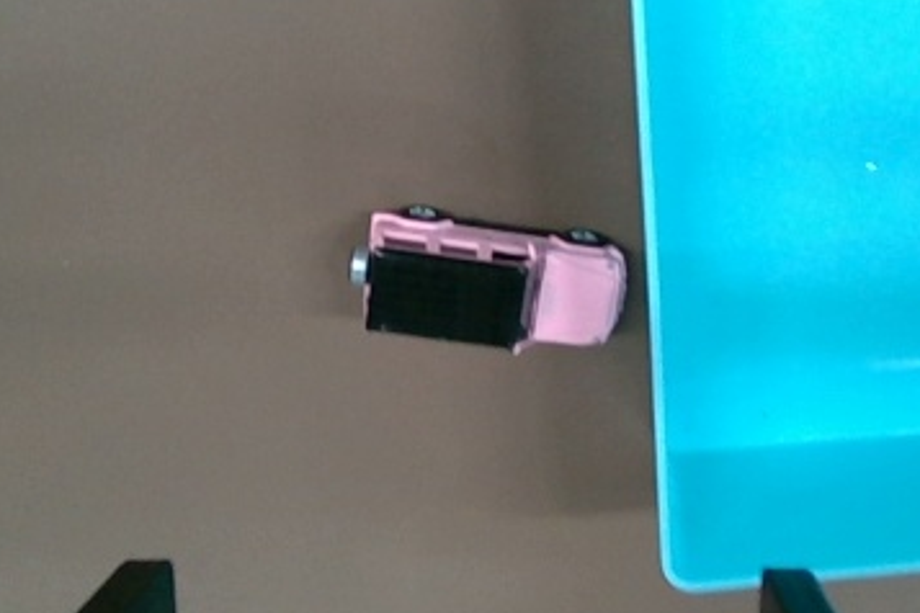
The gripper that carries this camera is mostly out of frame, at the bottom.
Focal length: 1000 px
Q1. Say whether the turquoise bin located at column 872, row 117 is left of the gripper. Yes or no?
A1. No

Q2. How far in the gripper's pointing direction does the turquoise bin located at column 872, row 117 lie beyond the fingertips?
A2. 32.7 centimetres

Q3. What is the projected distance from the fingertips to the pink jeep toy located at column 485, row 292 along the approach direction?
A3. 29.8 centimetres

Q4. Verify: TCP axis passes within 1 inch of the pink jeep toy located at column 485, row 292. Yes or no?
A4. Yes

